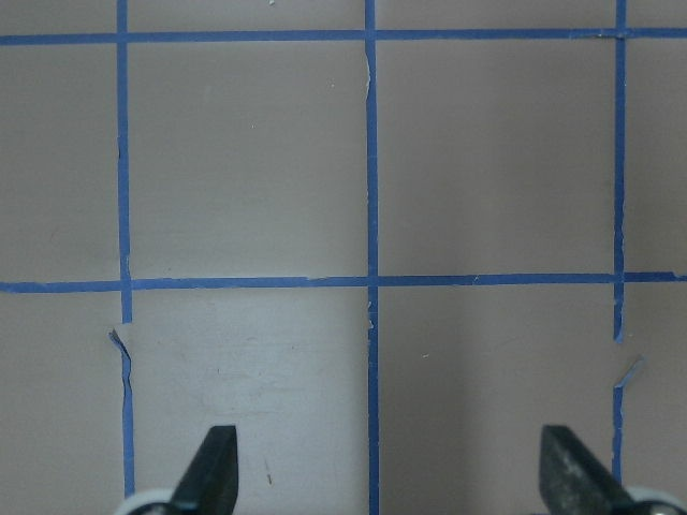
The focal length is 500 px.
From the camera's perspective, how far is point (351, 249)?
1.587 feet

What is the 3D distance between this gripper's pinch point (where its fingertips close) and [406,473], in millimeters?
368

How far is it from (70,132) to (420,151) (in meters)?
0.338

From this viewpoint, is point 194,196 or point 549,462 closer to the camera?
point 549,462

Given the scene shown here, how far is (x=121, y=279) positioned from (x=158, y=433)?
0.510 ft

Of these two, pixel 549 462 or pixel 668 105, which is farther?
pixel 668 105

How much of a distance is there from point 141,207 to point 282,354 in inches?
7.79

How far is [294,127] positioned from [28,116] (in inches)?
10.11

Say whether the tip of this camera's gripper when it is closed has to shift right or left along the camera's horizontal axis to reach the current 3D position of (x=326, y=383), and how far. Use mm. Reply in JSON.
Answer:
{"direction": "left", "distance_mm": 32}

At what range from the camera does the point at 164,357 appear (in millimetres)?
486

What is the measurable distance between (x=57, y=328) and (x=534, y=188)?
484 millimetres

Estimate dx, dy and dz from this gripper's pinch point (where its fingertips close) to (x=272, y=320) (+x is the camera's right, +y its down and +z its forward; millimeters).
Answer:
(-85, 2, 325)

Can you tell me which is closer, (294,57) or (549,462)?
(549,462)

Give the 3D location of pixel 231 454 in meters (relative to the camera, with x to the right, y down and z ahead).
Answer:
(-0.032, 0.054, 0.139)

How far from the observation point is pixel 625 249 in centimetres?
48.7

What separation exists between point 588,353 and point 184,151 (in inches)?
17.37

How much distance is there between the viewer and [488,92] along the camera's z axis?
481mm

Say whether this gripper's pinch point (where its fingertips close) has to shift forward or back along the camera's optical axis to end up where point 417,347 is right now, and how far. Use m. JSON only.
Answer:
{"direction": "forward", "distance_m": 0.327}

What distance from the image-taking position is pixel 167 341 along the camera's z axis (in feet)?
1.592

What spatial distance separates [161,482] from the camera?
0.489 meters

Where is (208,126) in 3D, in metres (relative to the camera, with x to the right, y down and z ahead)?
(-0.133, -0.129, 0.480)

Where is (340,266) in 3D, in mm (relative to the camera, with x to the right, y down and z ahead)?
(-5, 7, 484)

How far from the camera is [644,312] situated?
489mm

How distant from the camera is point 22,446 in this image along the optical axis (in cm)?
48.7

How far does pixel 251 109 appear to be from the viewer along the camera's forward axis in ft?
1.575
